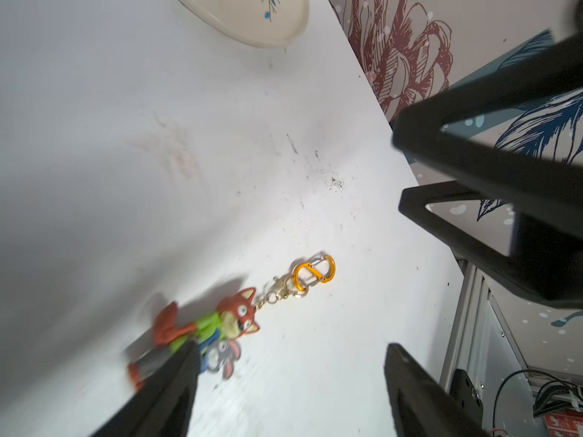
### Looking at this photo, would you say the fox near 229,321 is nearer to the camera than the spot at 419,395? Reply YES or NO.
NO

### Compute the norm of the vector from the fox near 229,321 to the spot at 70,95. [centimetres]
Roughly 16.2 centimetres.

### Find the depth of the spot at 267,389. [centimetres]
That's 18.3 centimetres.

